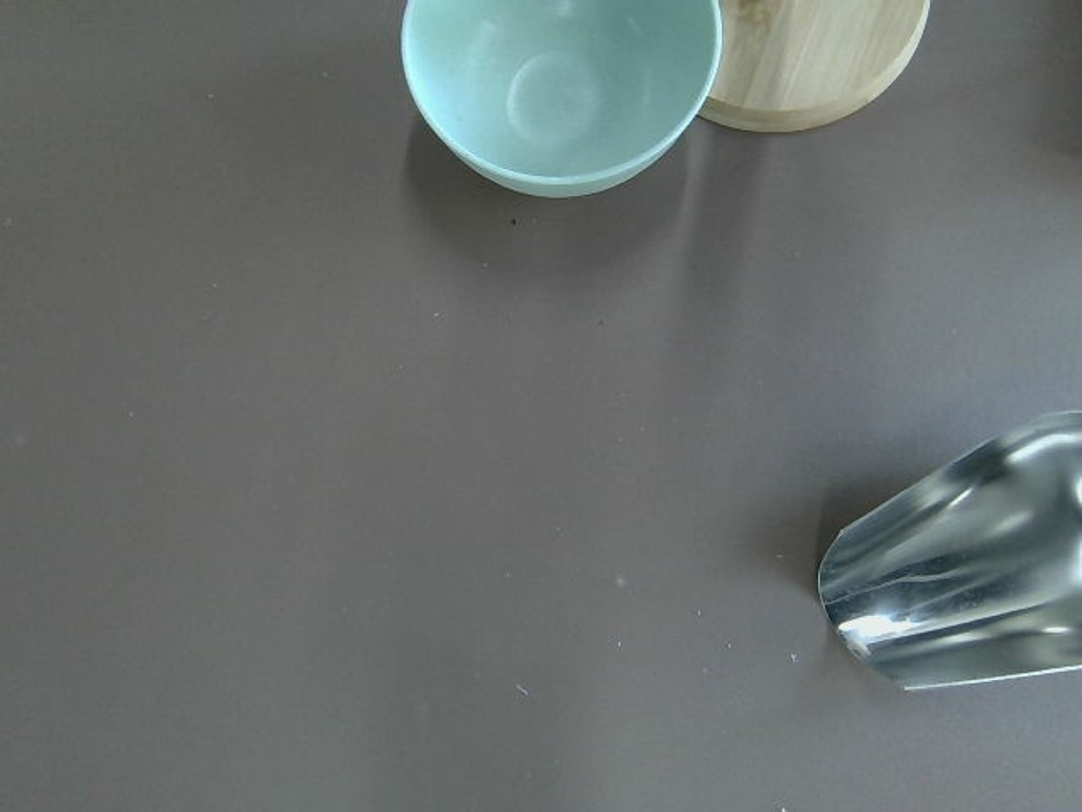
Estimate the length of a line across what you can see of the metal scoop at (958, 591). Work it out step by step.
True size ≈ 8.7 cm
Edge pixels: (946, 467), (968, 682)
Size in the image = √((968 − 946)² + (682 − 467)²) = 216 px
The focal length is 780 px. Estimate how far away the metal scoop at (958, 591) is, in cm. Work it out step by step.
Depth = focal length × true size ÷ size in the image = 780 × 8.7 ÷ 216 = 31.4 cm
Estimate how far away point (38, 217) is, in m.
0.389
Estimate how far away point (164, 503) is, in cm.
36.4
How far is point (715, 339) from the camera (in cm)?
36.1
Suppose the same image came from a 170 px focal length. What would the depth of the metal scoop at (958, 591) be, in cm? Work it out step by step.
Depth = focal length × true size ÷ size in the image = 170 × 8.7 ÷ 216 = 6.8 cm
